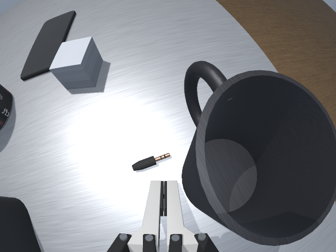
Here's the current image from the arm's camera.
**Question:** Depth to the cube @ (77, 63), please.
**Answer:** Approx. 14.9 centimetres

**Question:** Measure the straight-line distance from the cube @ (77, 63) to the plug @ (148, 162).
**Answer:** Approx. 11.7 centimetres

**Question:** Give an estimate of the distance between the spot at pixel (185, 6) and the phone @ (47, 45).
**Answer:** Approx. 24.0 centimetres

